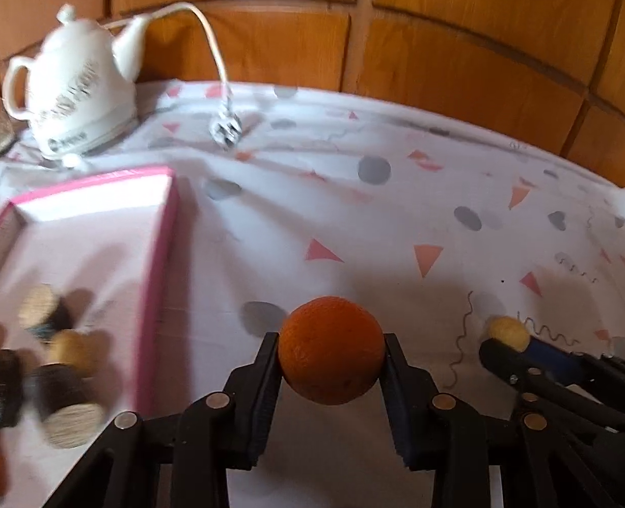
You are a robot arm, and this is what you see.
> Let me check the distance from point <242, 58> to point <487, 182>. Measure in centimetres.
Estimated: 34.7 cm.
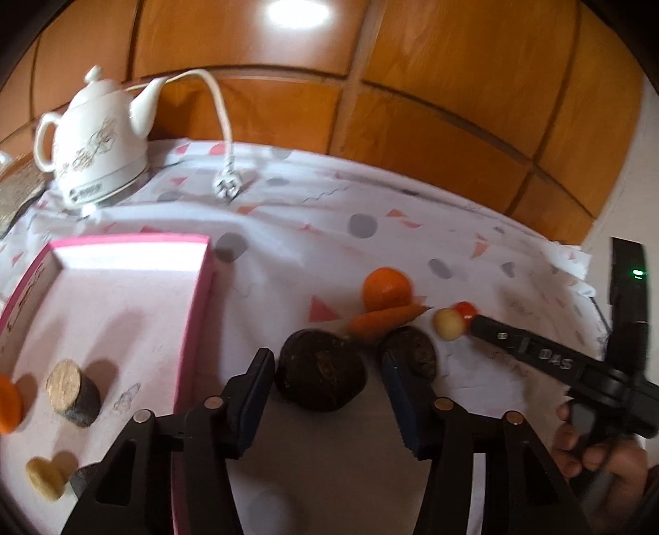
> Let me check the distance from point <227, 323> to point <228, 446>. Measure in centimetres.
Estimated: 10.1 cm.
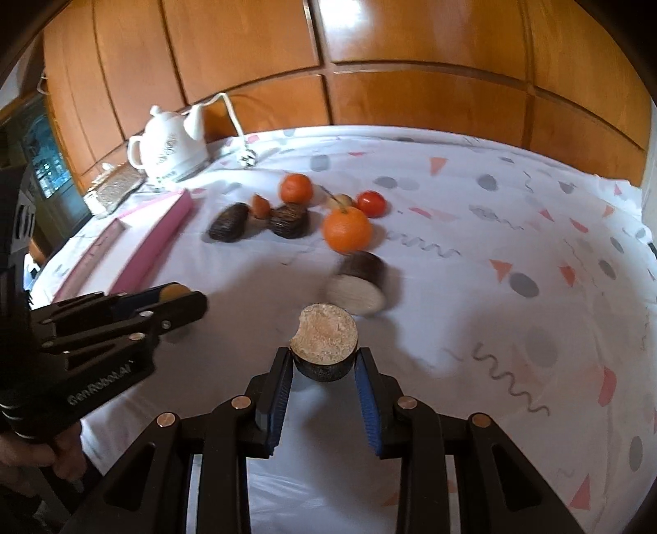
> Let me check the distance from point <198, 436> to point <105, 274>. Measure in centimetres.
Estimated: 32.5 cm.
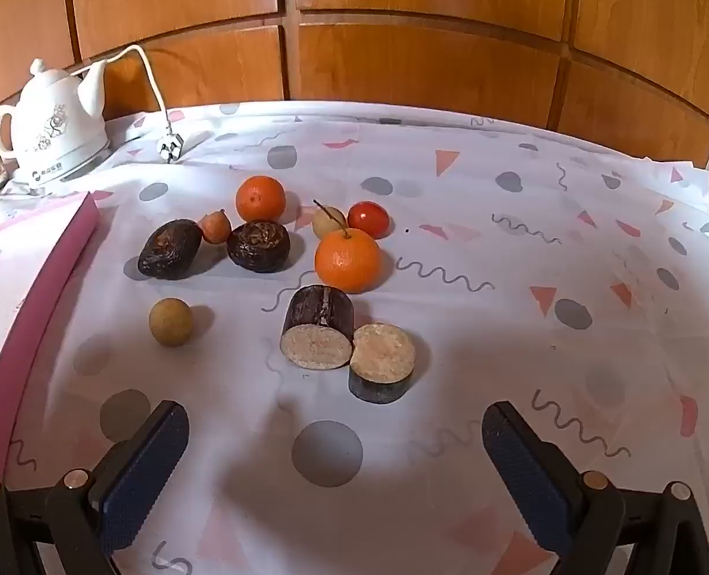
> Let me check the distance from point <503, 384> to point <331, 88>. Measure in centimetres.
Estimated: 43.6 cm.
